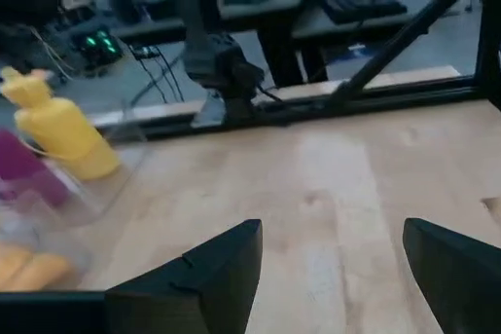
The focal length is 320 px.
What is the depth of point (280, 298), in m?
0.303
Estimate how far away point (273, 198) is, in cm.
42.5
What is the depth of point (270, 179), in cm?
45.9
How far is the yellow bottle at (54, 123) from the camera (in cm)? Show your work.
Physical size: about 7.7 cm
Edges: (37, 142), (74, 103)
Size in pixels = sqrt((74 - 37)^2 + (142 - 103)^2) = 54 px
Distance = focal length * physical size / size in pixels = 320 * 7.7 / 54 = 45.6 cm
